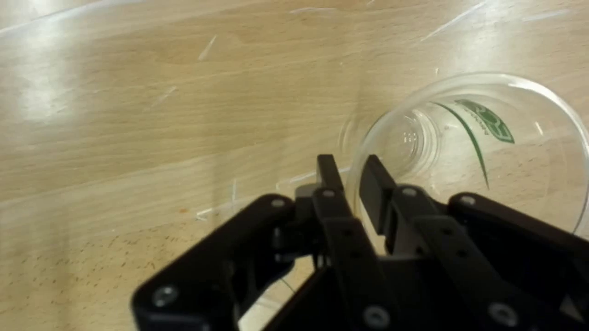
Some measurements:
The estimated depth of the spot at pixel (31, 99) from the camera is 211mm.
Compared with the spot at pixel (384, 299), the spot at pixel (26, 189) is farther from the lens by 151mm.
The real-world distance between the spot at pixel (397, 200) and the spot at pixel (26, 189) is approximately 236mm.
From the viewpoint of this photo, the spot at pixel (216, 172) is 222mm away.
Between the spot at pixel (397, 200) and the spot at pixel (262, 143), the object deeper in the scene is the spot at pixel (262, 143).
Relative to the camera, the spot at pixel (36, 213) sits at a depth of 225mm.
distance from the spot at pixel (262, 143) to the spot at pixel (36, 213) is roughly 159mm
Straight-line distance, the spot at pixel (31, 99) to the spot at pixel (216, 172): 122mm.
